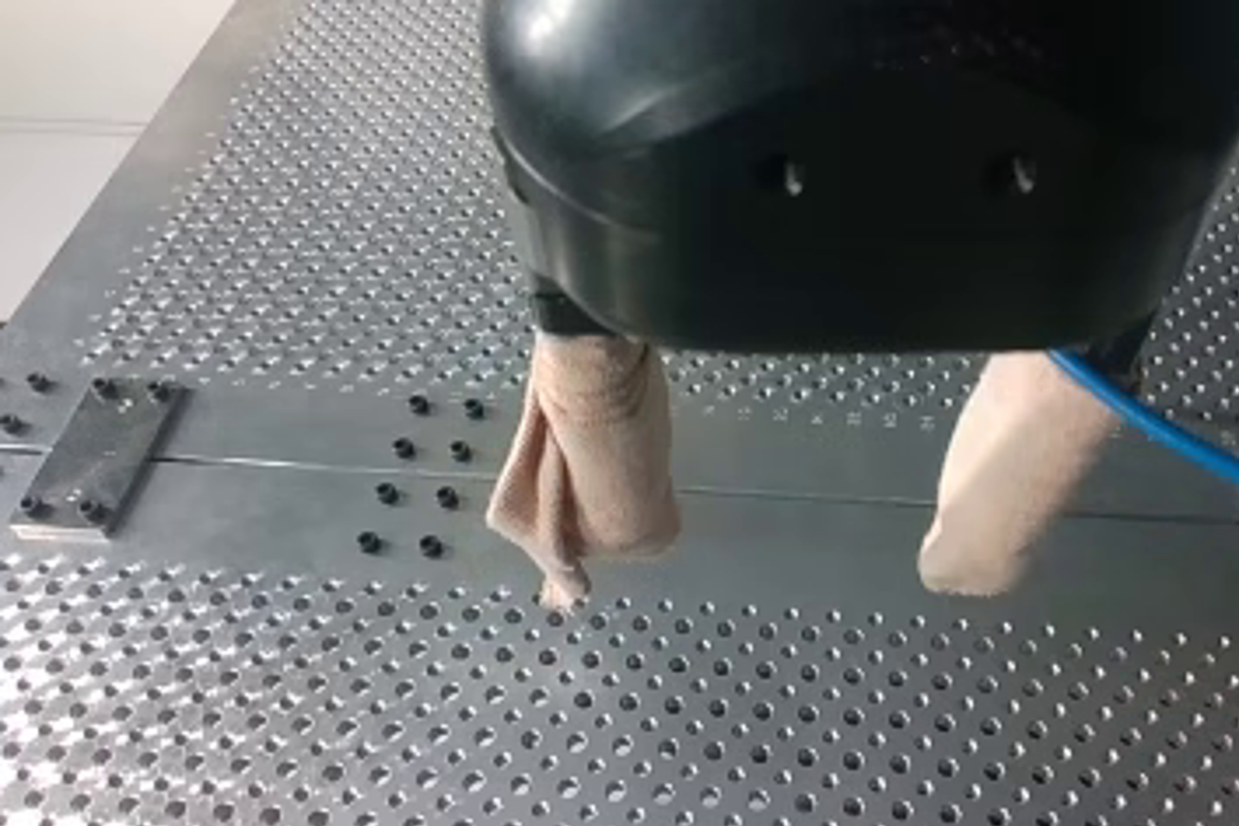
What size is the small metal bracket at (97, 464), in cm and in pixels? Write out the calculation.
True span ≈ 9.7 cm
Edge pixels: (54, 536), (147, 383)
Apparent span = √((147 - 54)² + (536 - 383)²) = 179 px
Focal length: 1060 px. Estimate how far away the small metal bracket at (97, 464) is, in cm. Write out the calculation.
Depth = focal length × true span / apparent span = 1060 × 9.7 / 179 = 57.4 cm
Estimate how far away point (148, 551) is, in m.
0.521
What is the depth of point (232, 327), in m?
0.617
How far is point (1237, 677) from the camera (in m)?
0.483
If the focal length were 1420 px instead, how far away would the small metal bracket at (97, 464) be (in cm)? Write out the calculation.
Depth = focal length × true span / apparent span = 1420 × 9.7 / 179 = 76.9 cm
